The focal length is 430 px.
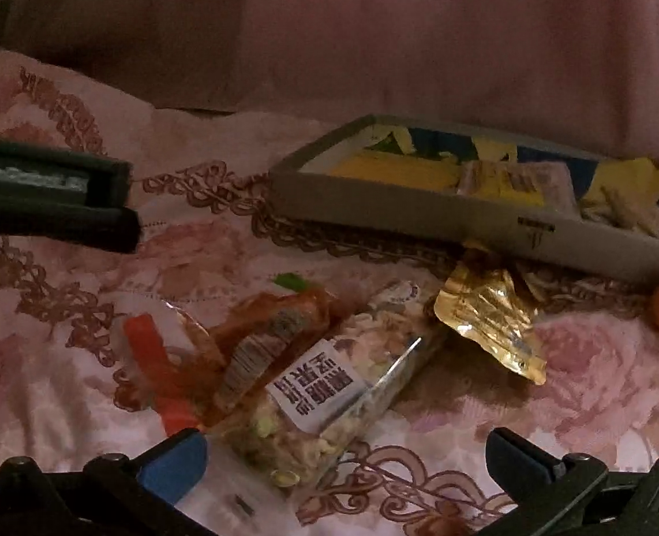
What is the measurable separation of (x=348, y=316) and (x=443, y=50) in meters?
0.506

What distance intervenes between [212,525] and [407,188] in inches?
8.27

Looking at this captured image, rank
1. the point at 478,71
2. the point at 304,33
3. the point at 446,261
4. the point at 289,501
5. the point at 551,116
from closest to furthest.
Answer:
1. the point at 289,501
2. the point at 446,261
3. the point at 551,116
4. the point at 478,71
5. the point at 304,33

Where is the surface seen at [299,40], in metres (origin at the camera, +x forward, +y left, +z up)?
(0.600, 0.048, 0.352)

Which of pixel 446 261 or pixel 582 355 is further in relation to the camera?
pixel 446 261

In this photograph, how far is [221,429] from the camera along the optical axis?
0.474 feet

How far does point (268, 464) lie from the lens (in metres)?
0.133

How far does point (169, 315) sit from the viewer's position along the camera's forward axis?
17.8cm

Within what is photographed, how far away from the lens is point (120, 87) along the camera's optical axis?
0.762 m

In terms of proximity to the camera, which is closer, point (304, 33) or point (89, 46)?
point (304, 33)

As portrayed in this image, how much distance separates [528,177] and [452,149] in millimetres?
155

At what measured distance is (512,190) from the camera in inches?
10.82

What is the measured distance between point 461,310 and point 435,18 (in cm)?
51.5

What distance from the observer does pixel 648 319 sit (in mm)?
208

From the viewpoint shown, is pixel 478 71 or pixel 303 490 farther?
pixel 478 71

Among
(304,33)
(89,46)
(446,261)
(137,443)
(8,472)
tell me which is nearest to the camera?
(8,472)

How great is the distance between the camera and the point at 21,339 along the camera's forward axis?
0.716 feet

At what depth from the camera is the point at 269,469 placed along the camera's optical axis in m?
0.133

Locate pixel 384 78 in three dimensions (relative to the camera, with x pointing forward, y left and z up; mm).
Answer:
(595, -77, 283)

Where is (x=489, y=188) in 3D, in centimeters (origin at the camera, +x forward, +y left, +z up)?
(27.6, -10.7, 5.6)

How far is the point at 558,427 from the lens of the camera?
6.26 inches

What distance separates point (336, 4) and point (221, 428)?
0.611 meters

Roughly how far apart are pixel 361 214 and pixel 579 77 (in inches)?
15.03
